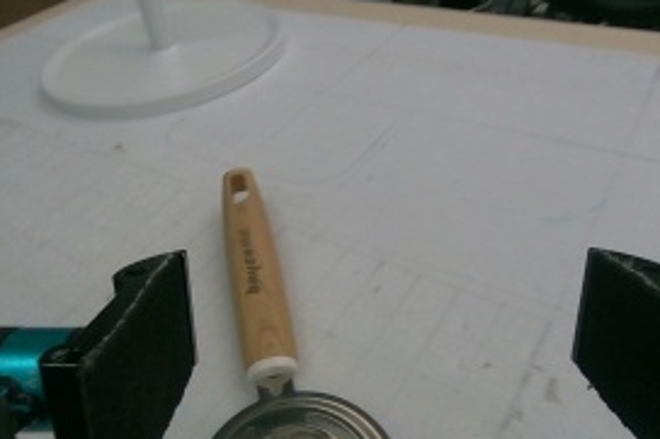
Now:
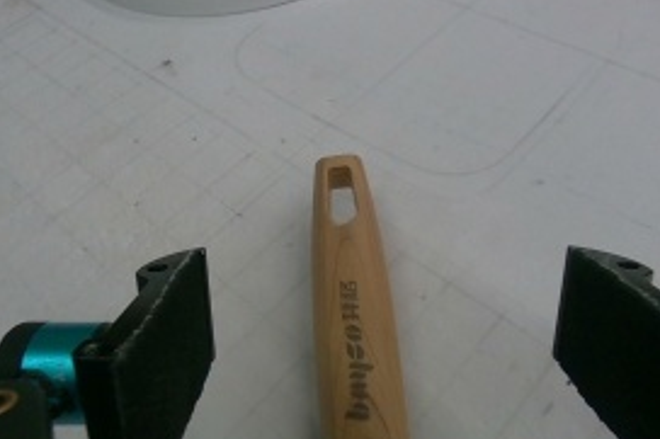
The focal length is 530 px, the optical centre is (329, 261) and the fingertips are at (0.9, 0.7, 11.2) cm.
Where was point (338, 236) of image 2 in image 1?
[237, 208]
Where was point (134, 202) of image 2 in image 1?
[102, 227]
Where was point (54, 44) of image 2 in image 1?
[32, 145]
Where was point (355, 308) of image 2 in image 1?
[249, 245]
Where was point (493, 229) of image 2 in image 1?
[343, 206]
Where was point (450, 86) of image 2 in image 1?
[312, 135]
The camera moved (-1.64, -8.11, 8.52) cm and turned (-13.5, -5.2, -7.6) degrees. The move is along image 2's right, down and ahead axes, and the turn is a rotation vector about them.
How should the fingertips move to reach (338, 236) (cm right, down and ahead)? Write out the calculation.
Same point in image 1: (237, 208)
Lens distortion: small
With the camera's turn undone = (237, 208) rotated by (13.5, 5.2, 7.6) degrees = (299, 69)
Disparity in y = 69 - 236 = -167 px
Pixels from centre = 69 - 261 = -192 px
Depth = (focal length * move down - pixels from centre * move ahead) / disparity = (530 * (-8.11) - (-192) * 8.52) / (-167) = (-4298.3 - (-1635.84)) / (-167) = -2662.46 / (-167) = 15.9 cm
Right of the camera = (x - centre x) * depth / focal length = (338 - 329) * 15.9 / 530 = 0.3 cm
Down from the camera = (y - centre y) * depth / focal length = (236 - 261) * 15.9 / 530 = -0.8 cm
From the fingertips = (right, down, depth) - fingertips = (0.3, -0.8, 15.9) - (0.9, 0.7, 11.2) = (-0.6, -1.5, 4.7) cm
Between the fingers? no
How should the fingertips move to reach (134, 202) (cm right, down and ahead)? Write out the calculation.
Same point in image 1: (102, 227)
Lens distortion: small
With the camera's turn undone = (102, 227) rotated by (13.5, 5.2, 7.6) degrees = (162, 73)
Disparity in y = 73 - 202 = -129 px
Pixels from centre = 73 - 261 = -188 px
Depth = (focal length * move down - pixels from centre * move ahead) / disparity = (530 * (-8.11) - (-188) * 8.52) / (-129) = (-4298.3 - (-1601.76)) / (-129) = -2696.54 / (-129) = 20.9 cm
Right of the camera = (x - centre x) * depth / focal length = (134 - 329) * 20.9 / 530 = -7.7 cm
Down from the camera = (y - centre y) * depth / focal length = (202 - 261) * 20.9 / 530 = -2.3 cm
From the fingertips = (right, down, depth) - fingertips = (-7.7, -2.3, 20.9) - (0.9, 0.7, 11.2) = (-8.6, -3.0, 9.7) cm
Between the fingers? no
